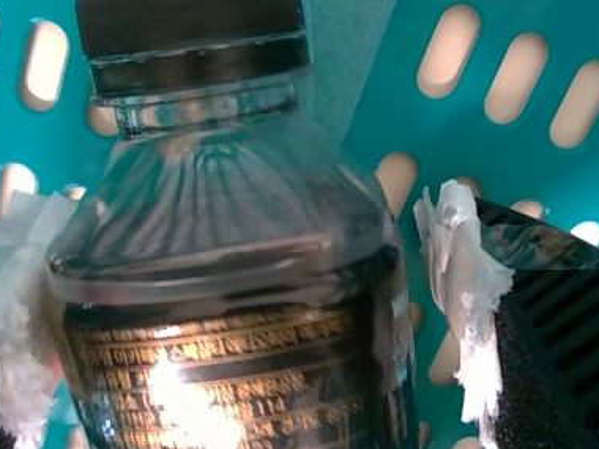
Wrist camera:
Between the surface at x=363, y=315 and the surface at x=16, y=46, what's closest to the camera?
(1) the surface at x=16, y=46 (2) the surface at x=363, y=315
2
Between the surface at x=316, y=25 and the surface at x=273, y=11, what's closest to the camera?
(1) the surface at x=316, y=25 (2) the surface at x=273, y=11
2
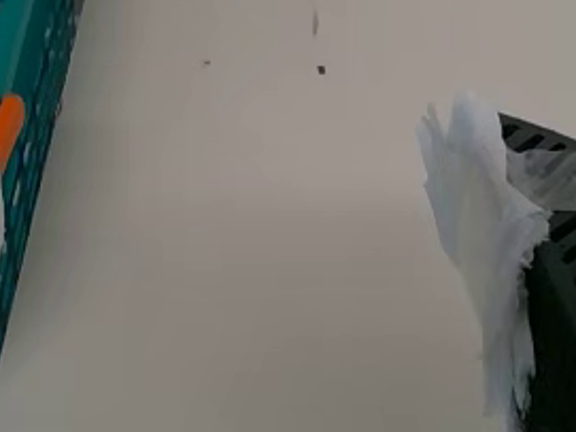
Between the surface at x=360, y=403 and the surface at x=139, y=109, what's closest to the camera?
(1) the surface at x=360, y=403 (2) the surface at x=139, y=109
1
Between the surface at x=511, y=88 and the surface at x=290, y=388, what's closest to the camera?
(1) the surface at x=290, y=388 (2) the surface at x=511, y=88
1
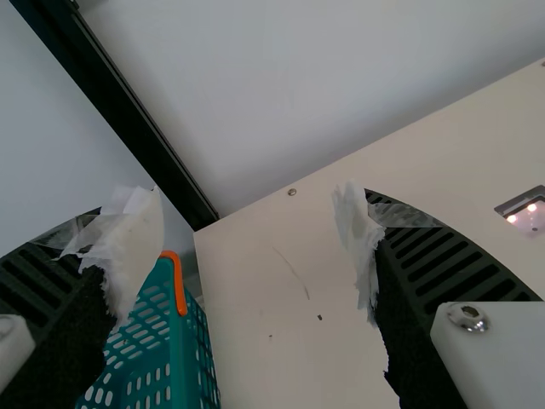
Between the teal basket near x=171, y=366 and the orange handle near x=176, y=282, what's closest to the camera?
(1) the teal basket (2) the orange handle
1
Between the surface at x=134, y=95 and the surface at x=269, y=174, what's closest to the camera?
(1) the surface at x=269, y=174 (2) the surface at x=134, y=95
2
